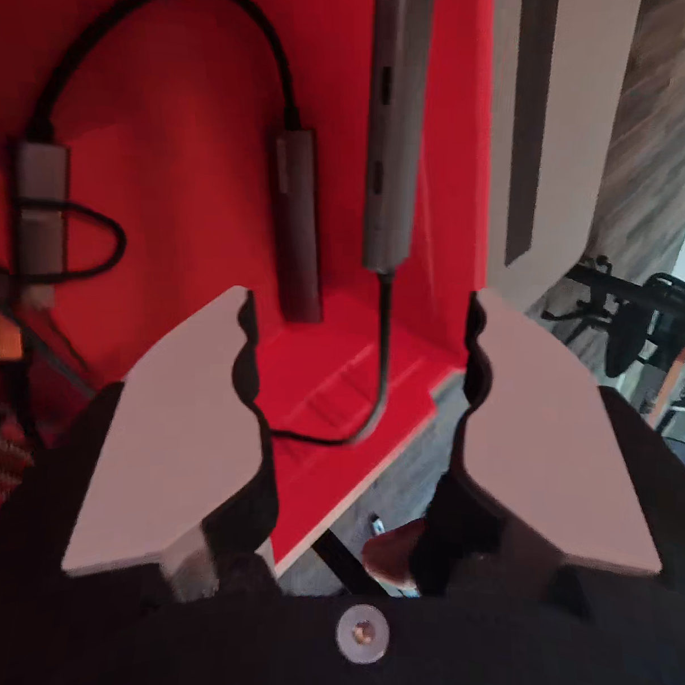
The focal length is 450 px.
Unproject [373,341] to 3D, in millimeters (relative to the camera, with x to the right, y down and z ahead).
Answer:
(18, -1, 253)

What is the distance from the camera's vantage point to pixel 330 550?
5.081ft

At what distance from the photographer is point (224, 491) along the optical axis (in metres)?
0.071

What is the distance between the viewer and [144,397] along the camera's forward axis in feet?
0.291

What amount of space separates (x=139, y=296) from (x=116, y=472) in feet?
0.477

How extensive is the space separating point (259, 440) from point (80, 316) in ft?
0.485

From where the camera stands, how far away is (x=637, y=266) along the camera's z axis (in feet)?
11.606

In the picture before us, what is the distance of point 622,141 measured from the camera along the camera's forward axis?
2.252 metres

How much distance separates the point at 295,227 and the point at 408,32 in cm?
13.0

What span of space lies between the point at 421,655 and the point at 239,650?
0.019 metres

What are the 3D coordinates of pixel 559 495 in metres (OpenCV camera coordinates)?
(0.034, 0.023, 0.069)

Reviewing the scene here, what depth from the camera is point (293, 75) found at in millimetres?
190

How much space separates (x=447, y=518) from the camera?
0.080 meters

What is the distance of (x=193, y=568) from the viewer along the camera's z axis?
6.7cm
